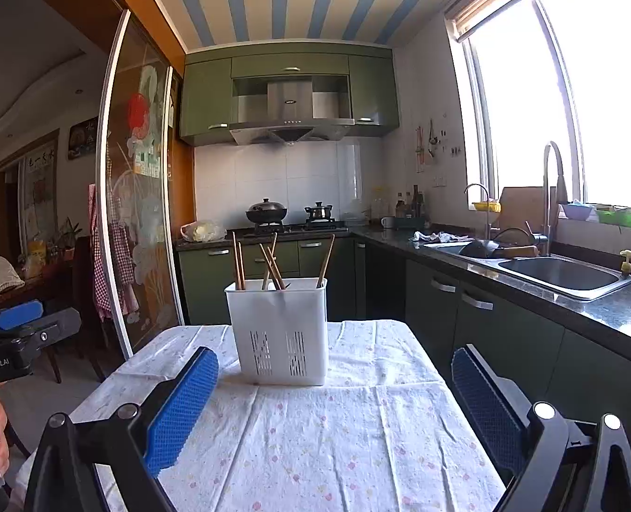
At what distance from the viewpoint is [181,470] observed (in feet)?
0.768

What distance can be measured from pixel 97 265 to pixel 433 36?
2598 millimetres

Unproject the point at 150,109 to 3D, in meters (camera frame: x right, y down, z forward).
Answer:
(-1.051, -0.932, 1.440)

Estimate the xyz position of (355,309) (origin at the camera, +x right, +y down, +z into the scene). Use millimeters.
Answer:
(304, 409, 2162)

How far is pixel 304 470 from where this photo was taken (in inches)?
9.75

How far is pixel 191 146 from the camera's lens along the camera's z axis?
2287mm

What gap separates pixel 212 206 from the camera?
7.978 feet

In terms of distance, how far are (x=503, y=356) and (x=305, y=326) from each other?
0.524m

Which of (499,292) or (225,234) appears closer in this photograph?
(499,292)

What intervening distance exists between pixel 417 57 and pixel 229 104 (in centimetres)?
149.5

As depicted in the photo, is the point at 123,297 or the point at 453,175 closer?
the point at 123,297

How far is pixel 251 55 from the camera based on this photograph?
1.883 m

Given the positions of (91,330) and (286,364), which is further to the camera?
(91,330)

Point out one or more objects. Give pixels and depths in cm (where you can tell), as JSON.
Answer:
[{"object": "sliding glass door", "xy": [139, 181]}, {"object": "black wok", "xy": [266, 211], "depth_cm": 212.2}, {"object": "steel sink", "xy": [564, 272], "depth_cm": 72.3}]

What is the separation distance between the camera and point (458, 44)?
1335 mm

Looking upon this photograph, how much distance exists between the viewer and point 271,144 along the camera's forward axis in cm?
241.6

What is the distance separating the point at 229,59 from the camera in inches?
73.75

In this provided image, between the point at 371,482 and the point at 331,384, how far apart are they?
19.3 cm
